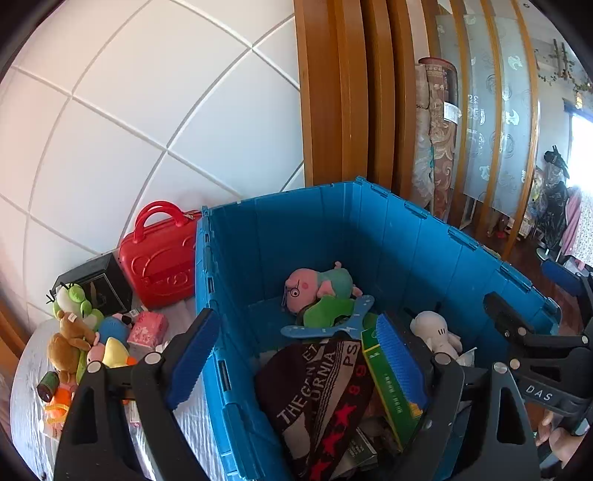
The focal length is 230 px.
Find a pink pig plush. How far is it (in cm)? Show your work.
Position in the image: (305, 286)
Endpoints: (284, 295), (350, 276)
Span in pixels = √((350 - 284)² + (295 - 276)²) = 69 px
Real span ≈ 18.0 cm
Distance = focal length × real span / span in pixels = 230 × 18.0 / 69 = 60.0 cm
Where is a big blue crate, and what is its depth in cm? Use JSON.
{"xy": [404, 258], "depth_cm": 43.8}
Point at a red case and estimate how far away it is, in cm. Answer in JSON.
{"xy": [157, 256], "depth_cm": 51.9}
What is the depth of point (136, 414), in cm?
30.2
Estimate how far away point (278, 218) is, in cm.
52.9
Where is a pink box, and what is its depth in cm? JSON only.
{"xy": [149, 329], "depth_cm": 47.6}
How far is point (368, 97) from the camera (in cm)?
63.4
